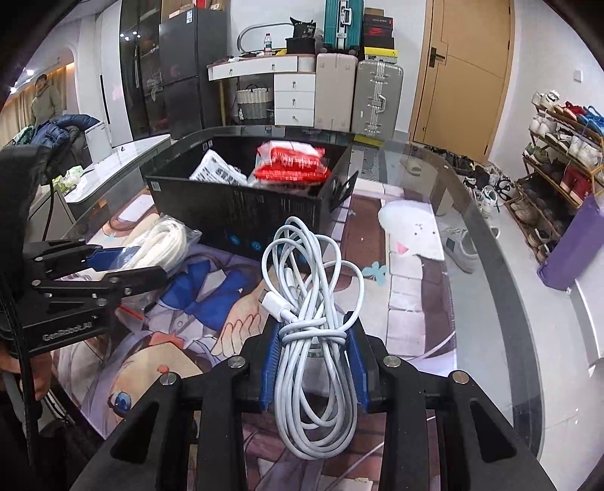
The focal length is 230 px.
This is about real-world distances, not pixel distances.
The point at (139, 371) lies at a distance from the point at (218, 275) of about 0.108 m.
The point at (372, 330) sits 0.161 m from the camera.
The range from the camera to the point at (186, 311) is 0.162 m.
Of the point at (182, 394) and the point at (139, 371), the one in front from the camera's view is the point at (182, 394).
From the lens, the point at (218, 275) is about 0.189 m away.
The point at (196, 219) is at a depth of 0.186 m.
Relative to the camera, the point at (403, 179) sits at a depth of 0.401 m.
